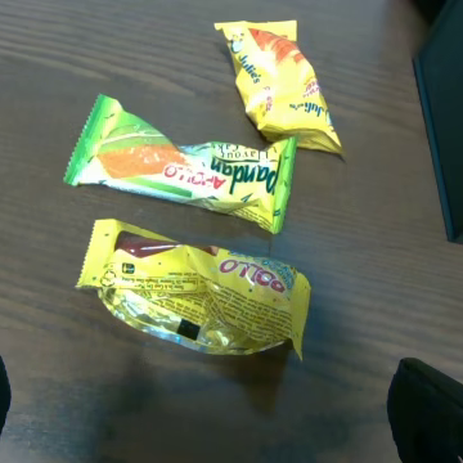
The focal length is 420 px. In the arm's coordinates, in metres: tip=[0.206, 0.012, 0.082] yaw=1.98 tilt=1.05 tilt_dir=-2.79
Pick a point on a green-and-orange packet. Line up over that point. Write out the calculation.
Green-and-orange packet: pixel (225, 178)
Where the gripper would land: (170, 438)
Error right in the picture ≈ 0.023 m
Error up in the picture ≈ 0.123 m
Picture right, in the arm's axes = (cos(yaw), sin(yaw)) = (cos(1.98), sin(1.98)) = (-0.398, 0.917)
Picture up, in the arm's axes = (-sin(yaw), cos(yaw)) = (-0.917, -0.398)
Move = error right × picture right + error up × picture up = 0.023 × (-0.398, 0.917) + 0.123 × (-0.917, -0.398) = (-0.122, -0.028) m
New position = tip + move = (0.206, 0.012) + (-0.122, -0.028) = (0.084, -0.016) m
Length of the move = √((-0.122)² + (-0.028)²) = 0.125 m
Already lined up (within 0.02 m)? 0.125 ≥ 0.02, so no
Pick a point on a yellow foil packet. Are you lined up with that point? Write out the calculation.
Yellow foil packet: pixel (216, 300)
Where the gripper would land: (170, 438)
Error right in the picture ≈ 0.017 m
Error up in the picture ≈ 0.052 m
Picture right, in the arm's axes = (cos(yaw), sin(yaw)) = (cos(1.98), sin(1.98)) = (-0.398, 0.917)
Picture up, in the arm's axes = (-sin(yaw), cos(yaw)) = (-0.917, -0.398)
Move = error right × picture right + error up × picture up = 0.017 × (-0.398, 0.917) + 0.052 × (-0.917, -0.398) = (-0.054, -0.005) m
New position = tip + move = (0.206, 0.012) + (-0.054, -0.005) = (0.152, 0.007) m
Length of the move = √((-0.054)² + (-0.005)²) = 0.054 m
Lined up (within 0.02 m)? 0.054 ≥ 0.02, so no
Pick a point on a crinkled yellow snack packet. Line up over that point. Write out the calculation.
Crinkled yellow snack packet: pixel (286, 107)
Where the gripper would land: (170, 438)
Error right in the picture ≈ 0.062 m
Error up in the picture ≈ 0.180 m
Picture right, in the arm's axes = (cos(yaw), sin(yaw)) = (cos(1.98), sin(1.98)) = (-0.398, 0.917)
Picture up, in the arm's axes = (-sin(yaw), cos(yaw)) = (-0.917, -0.398)
Move = error right × picture right + error up × picture up = 0.062 × (-0.398, 0.917) + 0.180 × (-0.917, -0.398) = (-0.190, -0.015) m
New position = tip + move = (0.206, 0.012) + (-0.190, -0.015) = (0.016, -0.003) m
Length of the move = √((-0.190)² + (-0.015)²) = 0.191 m
Already lined up (within 0.02 m)? 0.191 ≥ 0.02, so no
